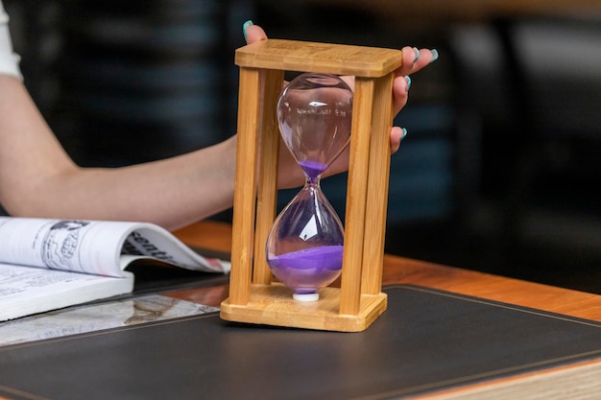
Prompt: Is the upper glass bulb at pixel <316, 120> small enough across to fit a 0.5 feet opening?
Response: Yes

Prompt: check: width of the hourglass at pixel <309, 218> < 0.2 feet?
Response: No

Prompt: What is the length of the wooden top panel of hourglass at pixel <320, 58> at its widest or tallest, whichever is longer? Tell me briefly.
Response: Roughly 0.4 feet.

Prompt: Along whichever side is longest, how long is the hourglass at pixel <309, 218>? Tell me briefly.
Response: around 0.8 feet

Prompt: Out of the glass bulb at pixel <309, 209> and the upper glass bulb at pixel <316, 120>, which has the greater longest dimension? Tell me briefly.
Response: That's the glass bulb.

